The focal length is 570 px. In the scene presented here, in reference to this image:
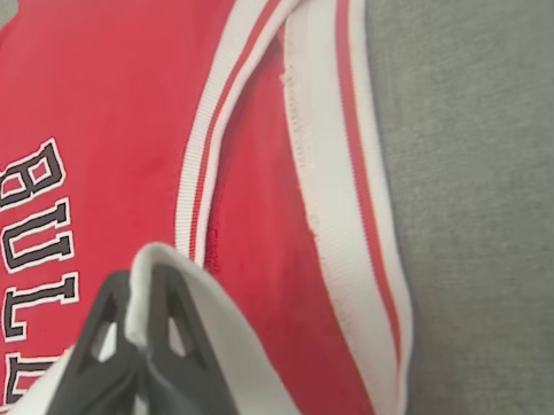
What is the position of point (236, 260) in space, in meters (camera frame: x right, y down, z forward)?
(-0.012, 0.016, 0.175)

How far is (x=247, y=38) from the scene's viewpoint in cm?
18.2

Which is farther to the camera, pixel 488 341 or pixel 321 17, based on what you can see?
pixel 321 17

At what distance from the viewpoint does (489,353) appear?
0.453ft

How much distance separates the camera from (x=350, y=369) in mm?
152

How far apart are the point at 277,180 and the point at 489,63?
2.37 inches

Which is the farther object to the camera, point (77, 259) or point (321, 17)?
point (77, 259)

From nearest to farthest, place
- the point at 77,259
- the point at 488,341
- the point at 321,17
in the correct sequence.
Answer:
the point at 488,341 → the point at 321,17 → the point at 77,259

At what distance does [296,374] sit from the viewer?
6.26 inches

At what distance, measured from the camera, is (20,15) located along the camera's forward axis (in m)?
0.272

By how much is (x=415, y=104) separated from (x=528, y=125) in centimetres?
2.6

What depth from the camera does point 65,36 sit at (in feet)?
0.790

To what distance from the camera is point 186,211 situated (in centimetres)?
18.7

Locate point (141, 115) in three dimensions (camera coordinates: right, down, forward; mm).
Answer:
(-50, -34, 207)

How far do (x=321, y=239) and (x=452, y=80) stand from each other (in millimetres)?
50

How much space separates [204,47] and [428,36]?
2.86 inches

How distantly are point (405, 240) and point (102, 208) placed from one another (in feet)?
0.382

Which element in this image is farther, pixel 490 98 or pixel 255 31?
pixel 255 31

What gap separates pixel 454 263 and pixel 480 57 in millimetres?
49

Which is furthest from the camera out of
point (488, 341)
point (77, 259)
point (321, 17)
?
point (77, 259)

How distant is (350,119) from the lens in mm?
162

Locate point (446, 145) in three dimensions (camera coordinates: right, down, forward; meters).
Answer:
(0.039, -0.015, 0.149)

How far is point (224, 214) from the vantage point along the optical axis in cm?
18.0
